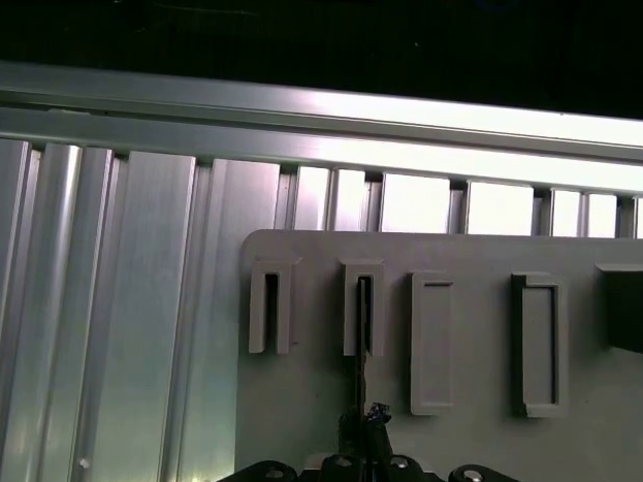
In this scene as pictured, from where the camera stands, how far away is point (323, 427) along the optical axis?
0.18 metres

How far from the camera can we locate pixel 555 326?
0.553 ft

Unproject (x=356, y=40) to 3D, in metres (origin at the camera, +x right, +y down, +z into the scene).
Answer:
(0.078, -0.445, 0.909)

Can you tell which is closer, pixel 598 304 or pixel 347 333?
pixel 347 333

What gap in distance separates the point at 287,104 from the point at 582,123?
0.14 metres

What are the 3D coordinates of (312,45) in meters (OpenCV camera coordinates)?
(-0.021, -0.431, 0.906)

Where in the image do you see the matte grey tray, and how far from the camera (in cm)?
(303, 406), 17.7 cm

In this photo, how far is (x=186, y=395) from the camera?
0.18 metres

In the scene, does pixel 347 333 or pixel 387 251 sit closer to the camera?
pixel 347 333

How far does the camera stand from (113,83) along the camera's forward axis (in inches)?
7.31

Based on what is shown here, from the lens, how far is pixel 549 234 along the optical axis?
0.19 m

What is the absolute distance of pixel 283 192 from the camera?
0.19 m

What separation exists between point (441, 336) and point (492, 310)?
2.8cm

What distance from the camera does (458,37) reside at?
91.6cm

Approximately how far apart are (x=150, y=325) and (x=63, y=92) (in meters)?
0.11

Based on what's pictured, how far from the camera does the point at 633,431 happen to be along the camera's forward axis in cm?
17.9

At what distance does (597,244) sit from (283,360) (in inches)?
5.96
